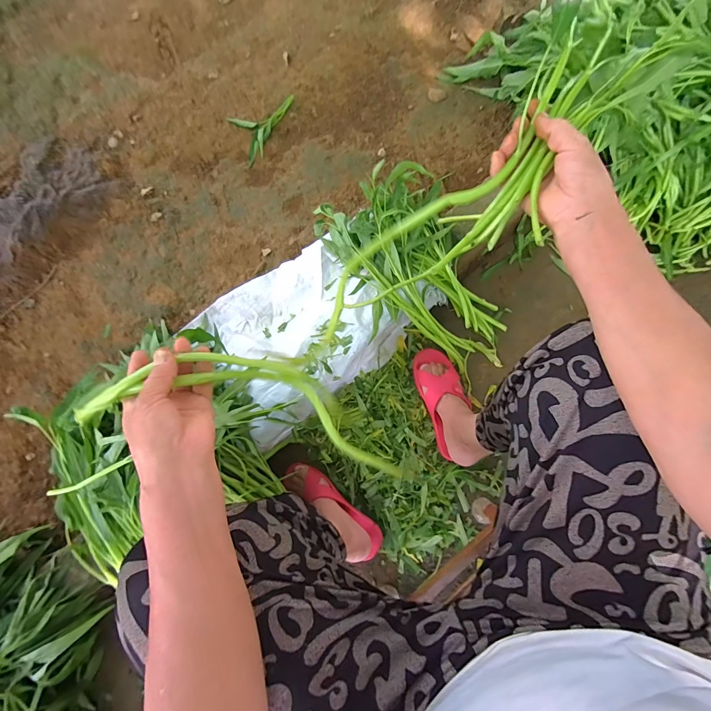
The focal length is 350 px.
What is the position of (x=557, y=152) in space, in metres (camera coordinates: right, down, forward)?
(0.198, -0.199, 0.347)

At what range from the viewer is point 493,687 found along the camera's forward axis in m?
0.29

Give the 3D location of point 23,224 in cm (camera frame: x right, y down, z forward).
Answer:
(-76.8, -30.4, 82.0)

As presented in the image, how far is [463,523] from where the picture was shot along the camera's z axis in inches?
28.71

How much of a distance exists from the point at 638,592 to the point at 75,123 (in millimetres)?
1502

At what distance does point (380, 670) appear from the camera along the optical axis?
0.33m

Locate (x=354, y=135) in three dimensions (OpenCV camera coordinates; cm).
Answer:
(-0.4, -58.8, 95.1)

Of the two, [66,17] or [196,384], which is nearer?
[196,384]

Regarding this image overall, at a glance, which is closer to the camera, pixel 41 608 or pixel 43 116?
pixel 41 608

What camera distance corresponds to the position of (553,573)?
1.122 feet

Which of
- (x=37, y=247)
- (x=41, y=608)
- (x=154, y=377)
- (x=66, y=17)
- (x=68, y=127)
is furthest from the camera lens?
(x=66, y=17)

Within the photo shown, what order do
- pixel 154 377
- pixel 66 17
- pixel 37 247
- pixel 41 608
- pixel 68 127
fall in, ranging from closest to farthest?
pixel 154 377
pixel 41 608
pixel 37 247
pixel 68 127
pixel 66 17

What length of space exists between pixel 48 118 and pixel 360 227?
3.346ft

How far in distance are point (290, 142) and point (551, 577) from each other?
106.8 cm

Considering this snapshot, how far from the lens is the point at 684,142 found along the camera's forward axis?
2.322ft

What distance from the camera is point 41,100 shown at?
1.02 metres

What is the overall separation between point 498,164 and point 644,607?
1.439 feet

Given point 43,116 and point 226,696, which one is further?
point 43,116

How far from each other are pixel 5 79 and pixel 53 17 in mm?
278

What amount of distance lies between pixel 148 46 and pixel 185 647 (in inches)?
58.95

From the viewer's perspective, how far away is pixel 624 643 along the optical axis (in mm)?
290

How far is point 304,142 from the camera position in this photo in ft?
3.15

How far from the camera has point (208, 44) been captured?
1.06 meters
